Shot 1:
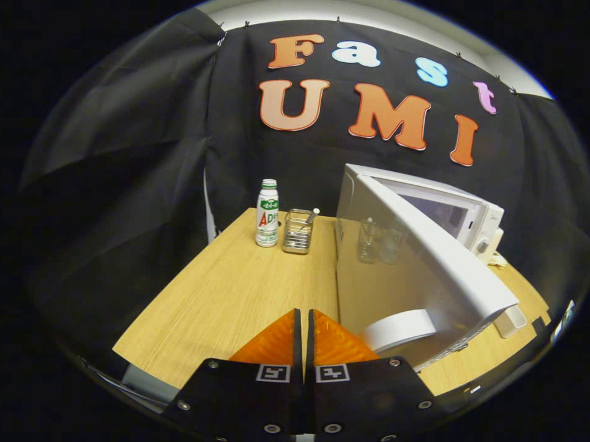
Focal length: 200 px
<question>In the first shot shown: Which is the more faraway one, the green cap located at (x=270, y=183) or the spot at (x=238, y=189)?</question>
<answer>spot at (x=238, y=189)</answer>
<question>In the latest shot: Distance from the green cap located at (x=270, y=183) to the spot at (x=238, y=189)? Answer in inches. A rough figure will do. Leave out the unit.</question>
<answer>20</answer>
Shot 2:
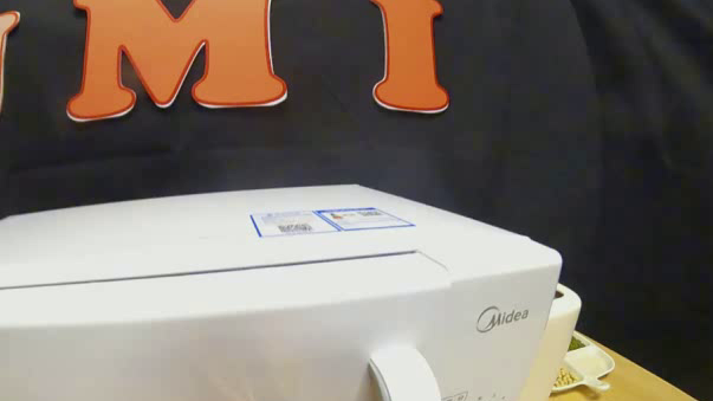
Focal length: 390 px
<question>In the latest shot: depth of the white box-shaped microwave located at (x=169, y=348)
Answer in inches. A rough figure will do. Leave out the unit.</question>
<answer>4</answer>
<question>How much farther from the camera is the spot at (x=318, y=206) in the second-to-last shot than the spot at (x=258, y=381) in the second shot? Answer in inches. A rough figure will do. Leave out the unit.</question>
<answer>31</answer>
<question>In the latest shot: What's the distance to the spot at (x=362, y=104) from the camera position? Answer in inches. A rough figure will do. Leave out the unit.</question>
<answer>26</answer>
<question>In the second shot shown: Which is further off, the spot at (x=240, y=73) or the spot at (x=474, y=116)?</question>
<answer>spot at (x=474, y=116)</answer>
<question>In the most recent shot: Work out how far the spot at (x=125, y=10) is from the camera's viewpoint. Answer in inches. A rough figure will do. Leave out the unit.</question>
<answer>19</answer>
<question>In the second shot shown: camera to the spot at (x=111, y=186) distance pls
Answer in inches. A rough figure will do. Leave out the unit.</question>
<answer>21</answer>
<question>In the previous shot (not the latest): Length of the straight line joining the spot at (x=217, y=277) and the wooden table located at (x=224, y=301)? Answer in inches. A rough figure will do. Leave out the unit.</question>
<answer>3</answer>
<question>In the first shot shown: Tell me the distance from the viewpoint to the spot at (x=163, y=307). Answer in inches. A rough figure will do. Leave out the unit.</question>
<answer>12</answer>
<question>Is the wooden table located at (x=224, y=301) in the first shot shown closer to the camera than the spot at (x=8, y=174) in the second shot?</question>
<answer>yes</answer>
